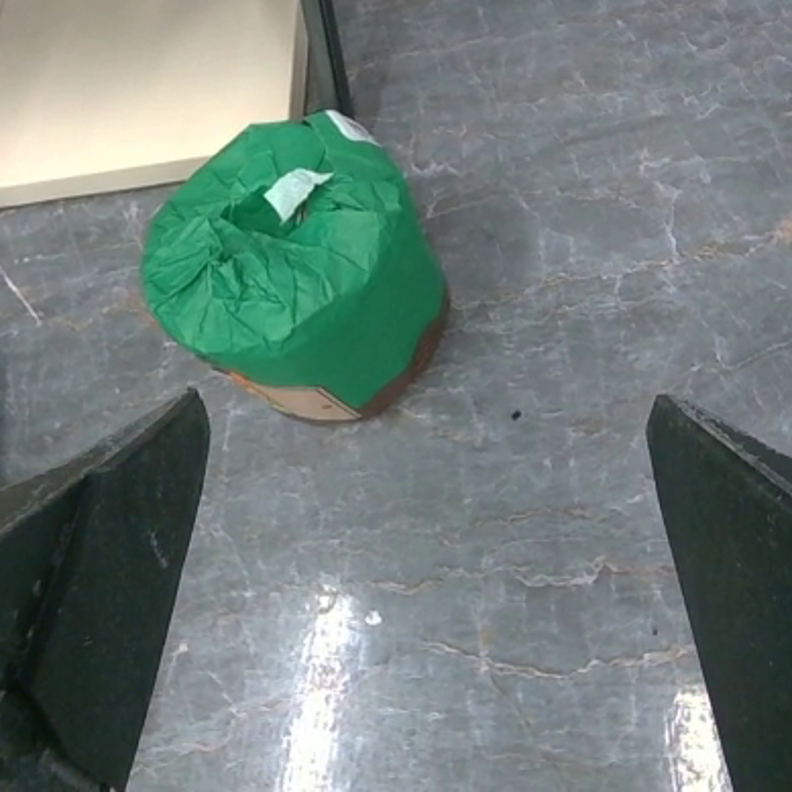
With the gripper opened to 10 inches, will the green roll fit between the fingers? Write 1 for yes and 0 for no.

1

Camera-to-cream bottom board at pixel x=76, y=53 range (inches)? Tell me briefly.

Roughly 21.1 inches from the viewpoint.

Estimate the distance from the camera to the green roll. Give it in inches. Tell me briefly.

12.6 inches or so.

